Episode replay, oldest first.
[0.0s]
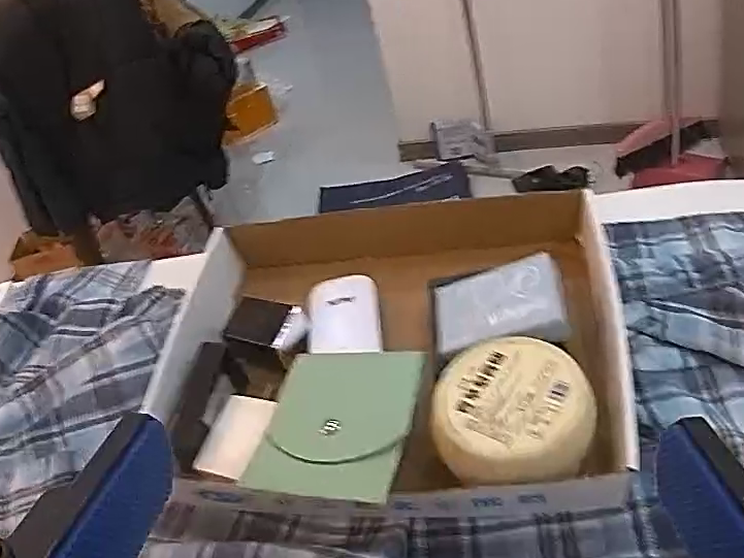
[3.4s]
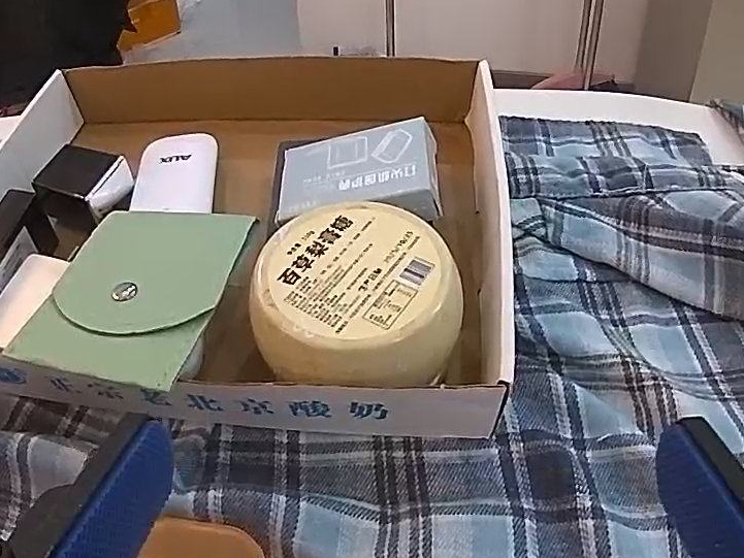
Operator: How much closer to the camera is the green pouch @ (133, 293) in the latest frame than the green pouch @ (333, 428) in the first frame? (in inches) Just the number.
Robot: 2.8
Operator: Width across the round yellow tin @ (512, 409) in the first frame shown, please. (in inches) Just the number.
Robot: 2.9
